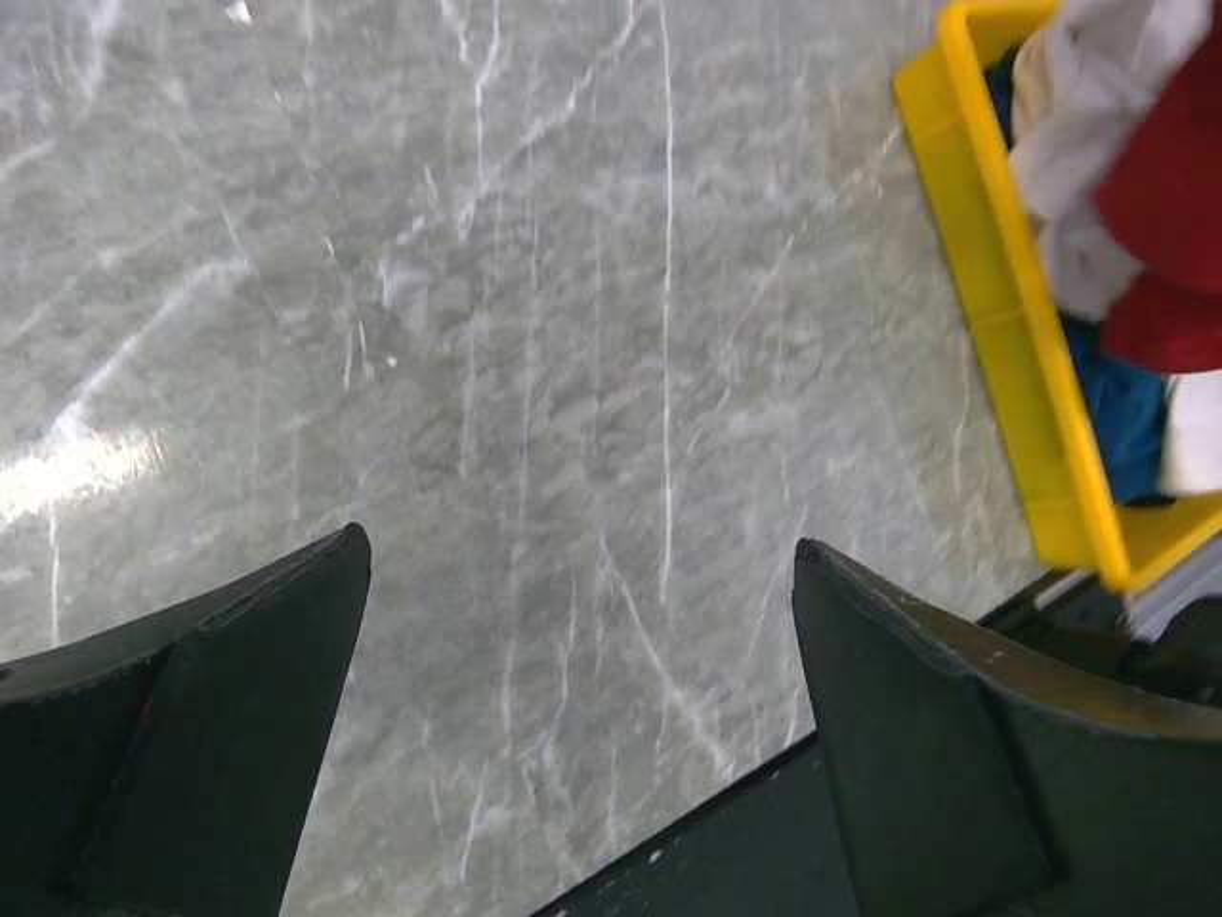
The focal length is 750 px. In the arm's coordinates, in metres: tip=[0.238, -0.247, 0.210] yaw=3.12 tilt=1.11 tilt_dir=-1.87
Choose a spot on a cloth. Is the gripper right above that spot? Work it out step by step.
Cloth: at (1121, 392)
Where the gripper would land: (381, 565)
Error right in the picture ≈ 0.409 m
Error up in the picture ≈ 0.108 m
Picture right, in the arm's axes = (cos(yaw), sin(yaw)) = (cos(3.12), sin(3.12)) = (-1.000, 0.022)
Picture up, in the arm's axes = (-sin(yaw), cos(yaw)) = (-0.022, -1.000)
Move = error right · picture right + error up · picture up = 0.409 · (-1.000, 0.022) + 0.108 · (-0.022, -1.000) = (-0.411, -0.099) m
Target = tip + move = (0.238, -0.247) + (-0.411, -0.099) = (-0.173, -0.346) m
Length of the move = √((-0.411)² + (-0.099)²) = 0.423 m
Lined up (within 0.02 m)? 0.423 ≥ 0.02, so no
